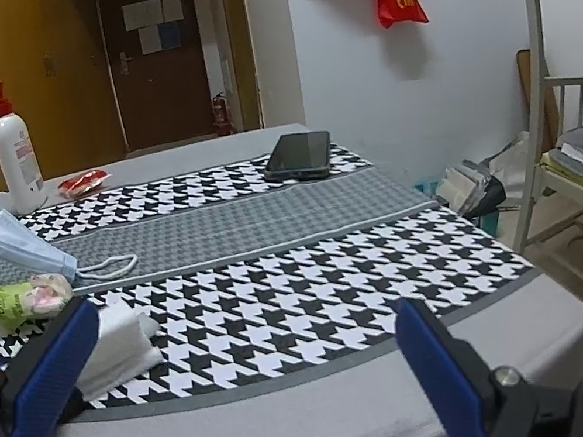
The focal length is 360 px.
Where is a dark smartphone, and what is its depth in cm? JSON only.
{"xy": [299, 156], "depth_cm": 44.2}
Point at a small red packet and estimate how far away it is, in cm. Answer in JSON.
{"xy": [82, 182], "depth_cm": 47.2}
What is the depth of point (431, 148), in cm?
156.5
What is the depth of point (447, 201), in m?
1.46
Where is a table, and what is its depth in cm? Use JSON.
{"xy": [304, 413], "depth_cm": 14.3}
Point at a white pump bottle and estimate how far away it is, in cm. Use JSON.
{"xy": [15, 156], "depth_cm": 42.7}
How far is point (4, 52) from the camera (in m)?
1.29
